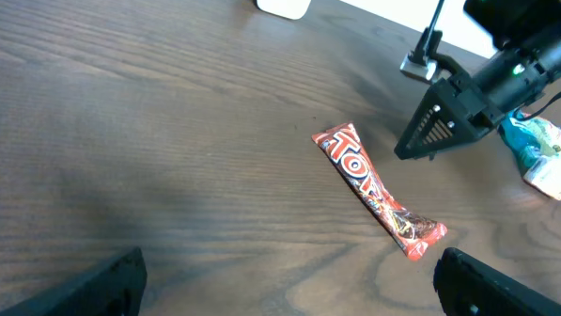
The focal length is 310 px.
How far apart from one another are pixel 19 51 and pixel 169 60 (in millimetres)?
123

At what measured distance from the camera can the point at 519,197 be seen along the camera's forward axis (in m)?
0.516

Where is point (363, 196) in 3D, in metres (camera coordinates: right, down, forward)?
(0.092, 0.042, 0.336)

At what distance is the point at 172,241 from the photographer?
0.230 m

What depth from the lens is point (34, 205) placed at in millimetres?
204

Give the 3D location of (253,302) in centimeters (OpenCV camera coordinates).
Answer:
(-2.1, 11.0, 23.1)

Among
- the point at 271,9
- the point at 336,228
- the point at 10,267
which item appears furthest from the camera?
the point at 271,9

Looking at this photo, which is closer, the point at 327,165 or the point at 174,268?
the point at 174,268

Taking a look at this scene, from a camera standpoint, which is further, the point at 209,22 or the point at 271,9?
the point at 271,9

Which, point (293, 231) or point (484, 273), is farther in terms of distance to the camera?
point (293, 231)

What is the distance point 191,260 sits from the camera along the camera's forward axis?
0.228 metres

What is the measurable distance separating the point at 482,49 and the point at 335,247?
0.933 meters

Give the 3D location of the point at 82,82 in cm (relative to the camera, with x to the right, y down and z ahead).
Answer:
(-17.3, -6.6, 26.9)

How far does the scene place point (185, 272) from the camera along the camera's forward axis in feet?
0.730

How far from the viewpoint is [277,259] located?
0.260 m

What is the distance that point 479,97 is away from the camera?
0.290 m

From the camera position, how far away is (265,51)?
419mm

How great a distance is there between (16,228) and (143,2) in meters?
0.285

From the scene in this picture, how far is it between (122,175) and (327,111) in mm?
261

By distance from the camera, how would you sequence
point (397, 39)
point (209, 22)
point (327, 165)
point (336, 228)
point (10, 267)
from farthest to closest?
point (397, 39) → point (209, 22) → point (327, 165) → point (336, 228) → point (10, 267)

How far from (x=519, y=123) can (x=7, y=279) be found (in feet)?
2.610

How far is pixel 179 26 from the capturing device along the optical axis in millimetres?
368

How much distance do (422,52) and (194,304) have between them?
13.09 inches
